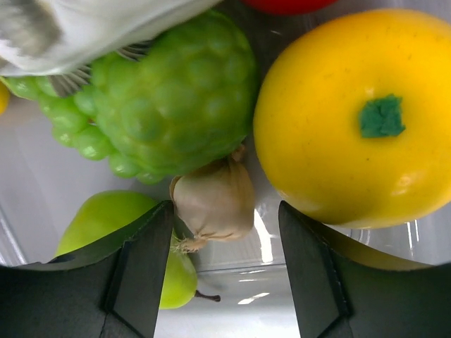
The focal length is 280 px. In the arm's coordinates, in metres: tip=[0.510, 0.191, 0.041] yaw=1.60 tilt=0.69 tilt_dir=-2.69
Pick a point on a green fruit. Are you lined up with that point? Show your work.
Green fruit: at (173, 112)
Where the gripper would land if lowered vertically: (225, 207)
Error right in the picture ~ -0.003 m
Error up in the picture ~ 0.052 m
Picture right, in the arm's axes = (cos(yaw), sin(yaw)) = (cos(1.60), sin(1.60)) = (-0.029, 1.000)
Picture up, in the arm's axes = (-sin(yaw), cos(yaw)) = (-1.000, -0.029)
Move = error right * picture right + error up * picture up = -0.003 * (-0.029, 1.000) + 0.052 * (-1.000, -0.029) = (-0.052, -0.005) m
Target = tip + move = (0.510, 0.191) + (-0.052, -0.005) = (0.458, 0.186) m
Distance to move = sqrt((-0.052)**2 + (-0.005)**2) = 0.052 m
Lined up (within 0.02 m)? 0.052 >= 0.02, so no
